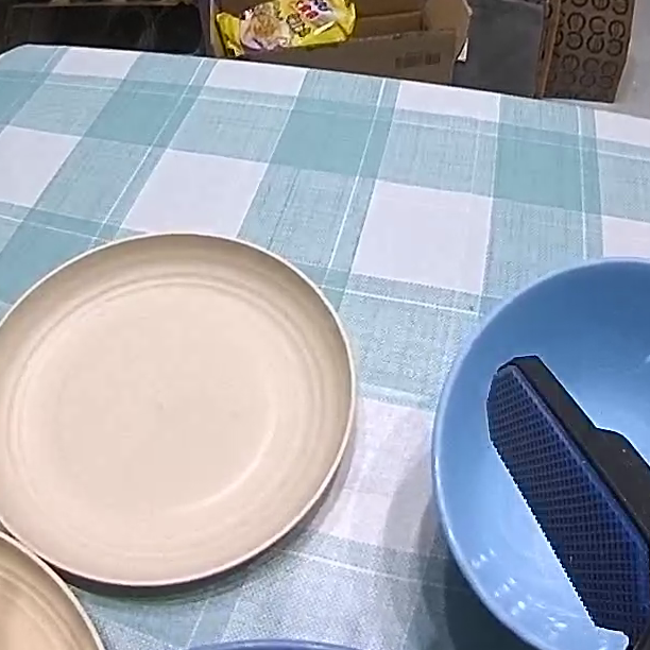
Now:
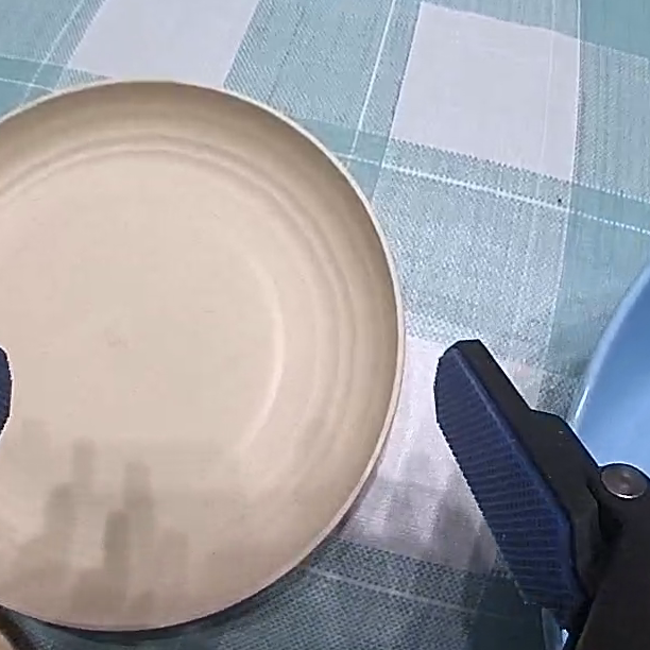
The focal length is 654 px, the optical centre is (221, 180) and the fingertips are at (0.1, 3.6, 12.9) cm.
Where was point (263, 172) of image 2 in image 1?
[262, 295]
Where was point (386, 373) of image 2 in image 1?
[342, 422]
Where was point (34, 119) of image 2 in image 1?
[96, 261]
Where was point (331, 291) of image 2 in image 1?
[309, 370]
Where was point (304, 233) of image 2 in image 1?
[290, 333]
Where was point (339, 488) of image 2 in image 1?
[309, 486]
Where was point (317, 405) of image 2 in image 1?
[298, 443]
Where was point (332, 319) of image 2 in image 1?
[310, 388]
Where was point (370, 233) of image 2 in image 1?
[336, 333]
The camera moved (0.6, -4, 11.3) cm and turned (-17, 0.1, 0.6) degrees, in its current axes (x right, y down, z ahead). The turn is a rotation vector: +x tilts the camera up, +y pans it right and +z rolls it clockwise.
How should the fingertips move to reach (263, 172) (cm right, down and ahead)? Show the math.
Match in image 1: (262, 295)
Lens distortion: small
Without the rotation = (262, 295) rotated by (17, -0.1, -0.6) degrees = (261, 99)
Disparity in y = 99 − 172 = -73 px
Pixels from centre = 99 − 180 = -81 px
Depth = (focal length × move down − pixels from centre × move ahead) ÷ disparity = (654 × (-4) − (-81) × 11.3) ÷ (-73) = (-2616 − (-915.3)) ÷ (-73) = -1700.7 ÷ (-73) = 23.3 cm
Right of the camera = (x − centre x) × depth ÷ focal length = (263 − 221) × 23.3 ÷ 654 = 1.5 cm
Down from the camera = (y − centre y) × depth ÷ focal length = (172 − 180) × 23.3 ÷ 654 = -0.3 cm
From the fingertips = (right, down, depth) − fingertips = (1.5, -0.3, 23.3) − (0.1, 3.6, 12.9) = (1.4, -3.9, 10.4) cm
Between the fingers? no
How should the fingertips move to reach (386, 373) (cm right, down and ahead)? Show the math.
Match in image 1: (342, 422)
Lens distortion: significant, but it mostly cancels in the depth
Without the rotation = (342, 422) rotated by (17, -0.1, -0.6) degrees = (335, 217)
Disparity in y = 217 − 373 = -156 px
Pixels from centre = 217 − 180 = 37 px
Depth = (focal length × move down − pixels from centre × move ahead) ÷ disparity = (654 × (-4) − 37 × 11.3) ÷ (-156) = (-2616 − 418.1) ÷ (-156) = -3034.1 ÷ (-156) = 19.4 cm
Right of the camera ≈ 5.2 cm
Down from the camera ≈ 6.1 cm
From the fingertips = (right, down, depth) − fingertips = (5.2, 6.1, 19.4) − (0.1, 3.6, 12.9) = (5.1, 2.5, 6.5) cm
Between the fingers? no
